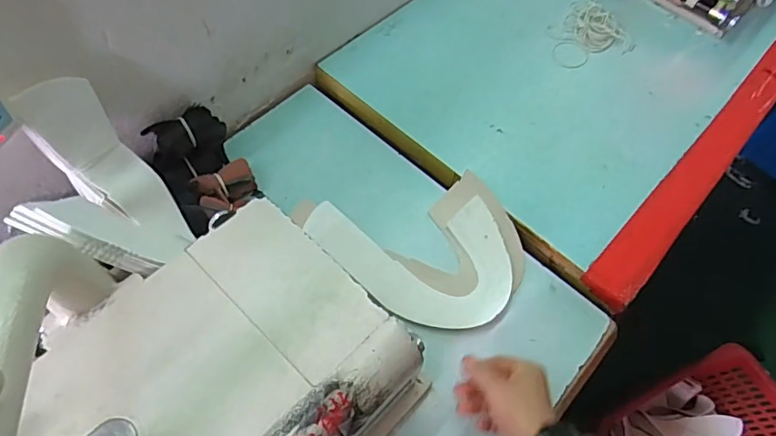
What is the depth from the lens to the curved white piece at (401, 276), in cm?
62.6
